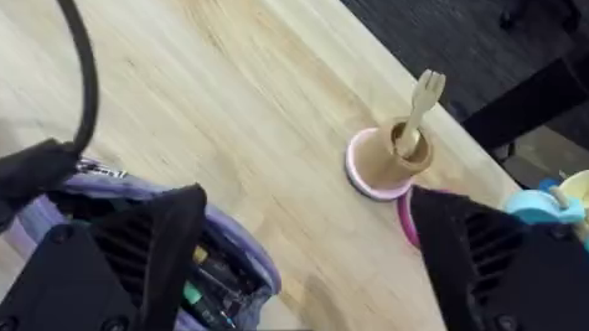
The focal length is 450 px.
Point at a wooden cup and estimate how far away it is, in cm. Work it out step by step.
Location: (385, 169)
Edge pixels: (377, 130), (409, 177)
Apparent size = √((409 - 377)² + (177 - 130)²) = 57 px
Actual size ≈ 5.4 cm
Distance from the camera = focal length · actual size / apparent size = 450 · 5.4 / 57 = 42.6 cm
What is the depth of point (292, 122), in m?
0.475
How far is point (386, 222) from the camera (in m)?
0.471
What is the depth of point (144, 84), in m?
0.432
